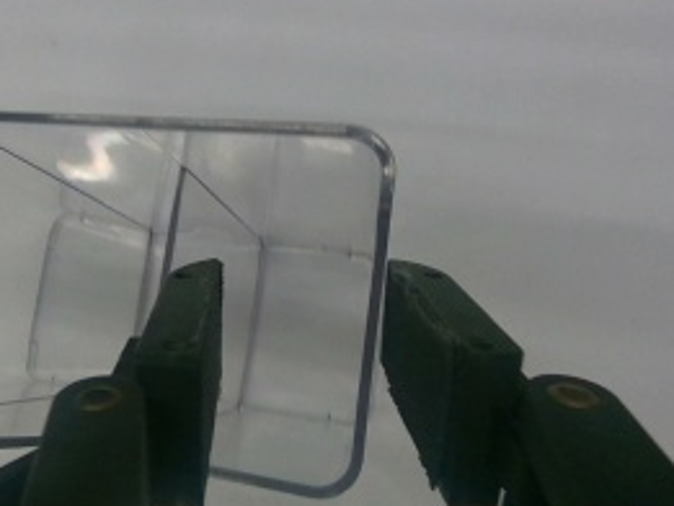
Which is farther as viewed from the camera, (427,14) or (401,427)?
(427,14)

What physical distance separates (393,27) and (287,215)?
2.95 inches

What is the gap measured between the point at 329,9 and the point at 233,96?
46 mm

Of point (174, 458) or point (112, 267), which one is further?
point (112, 267)

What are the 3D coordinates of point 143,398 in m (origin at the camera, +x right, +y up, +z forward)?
(-0.025, -0.019, 0.068)

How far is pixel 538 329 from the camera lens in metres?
0.180

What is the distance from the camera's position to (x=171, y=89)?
206mm

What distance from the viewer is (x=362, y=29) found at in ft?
0.664

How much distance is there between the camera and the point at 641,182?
185 millimetres

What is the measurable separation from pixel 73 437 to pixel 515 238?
15.4 cm

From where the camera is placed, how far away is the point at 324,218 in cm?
19.2

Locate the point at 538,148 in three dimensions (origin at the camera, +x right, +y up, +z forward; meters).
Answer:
(0.062, 0.033, 0.189)

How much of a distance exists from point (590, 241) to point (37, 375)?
192 millimetres

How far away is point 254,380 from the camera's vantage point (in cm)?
18.5

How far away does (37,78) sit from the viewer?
8.40 inches

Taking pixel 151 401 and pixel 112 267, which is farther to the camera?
pixel 112 267

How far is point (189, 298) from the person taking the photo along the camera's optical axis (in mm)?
88
